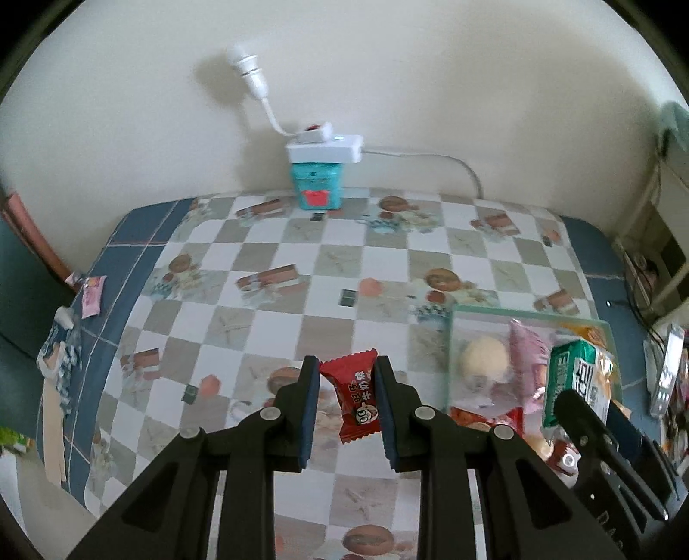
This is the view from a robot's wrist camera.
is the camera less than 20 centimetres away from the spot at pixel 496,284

No.

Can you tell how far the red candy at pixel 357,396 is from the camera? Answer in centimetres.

11.1

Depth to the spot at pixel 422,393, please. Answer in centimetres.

27.2

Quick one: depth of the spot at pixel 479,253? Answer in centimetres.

37.7

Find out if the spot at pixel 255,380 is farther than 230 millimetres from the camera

Yes.

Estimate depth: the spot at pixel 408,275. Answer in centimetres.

35.9

